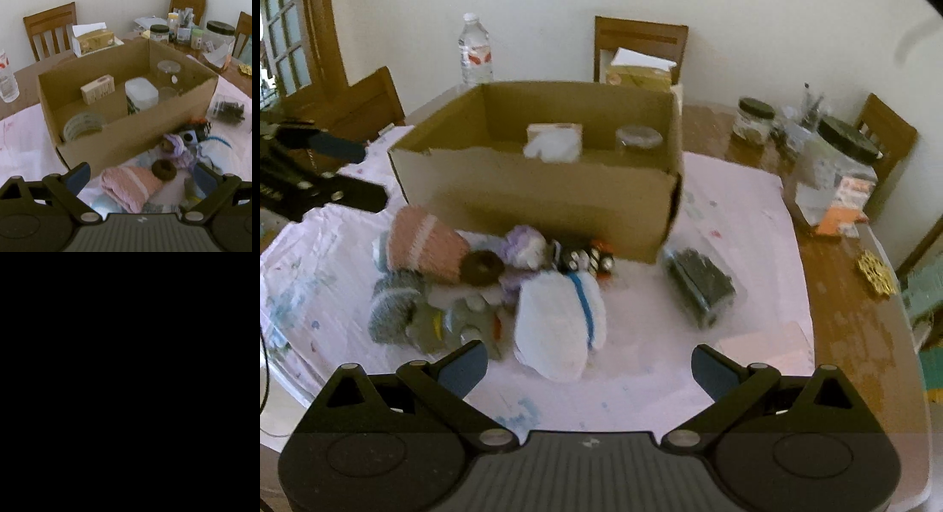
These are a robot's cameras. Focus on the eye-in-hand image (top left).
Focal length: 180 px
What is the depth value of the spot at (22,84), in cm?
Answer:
51.7 cm
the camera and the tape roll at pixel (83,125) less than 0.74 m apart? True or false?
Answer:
true
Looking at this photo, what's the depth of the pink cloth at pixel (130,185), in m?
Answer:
0.212 m
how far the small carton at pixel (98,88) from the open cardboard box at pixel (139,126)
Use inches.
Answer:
7.5 in
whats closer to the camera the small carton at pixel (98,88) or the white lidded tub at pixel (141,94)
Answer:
the white lidded tub
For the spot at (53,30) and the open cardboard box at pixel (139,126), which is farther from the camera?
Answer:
the spot at (53,30)
